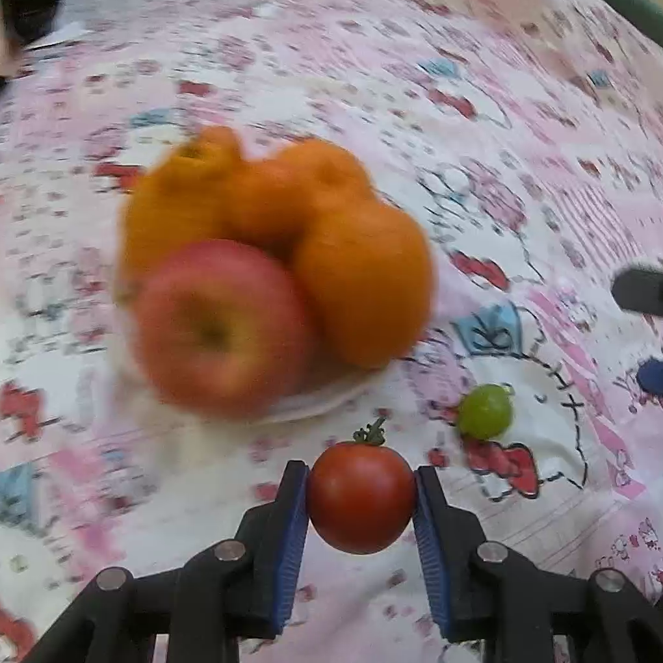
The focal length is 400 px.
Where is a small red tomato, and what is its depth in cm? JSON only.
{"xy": [361, 493], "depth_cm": 10.6}
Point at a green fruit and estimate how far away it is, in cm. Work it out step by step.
Location: (484, 411)
Endpoints: (457, 412), (512, 412)
Size in the image = 512 - 457 = 55 px
Physical size: about 3.2 cm
Depth = focal length * physical size / size in the image = 400 * 3.2 / 55 = 23.3 cm
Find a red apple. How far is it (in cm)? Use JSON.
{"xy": [224, 325], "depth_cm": 15.1}
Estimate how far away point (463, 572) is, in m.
0.074
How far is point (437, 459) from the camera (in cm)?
22.6
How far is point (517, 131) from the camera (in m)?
0.342
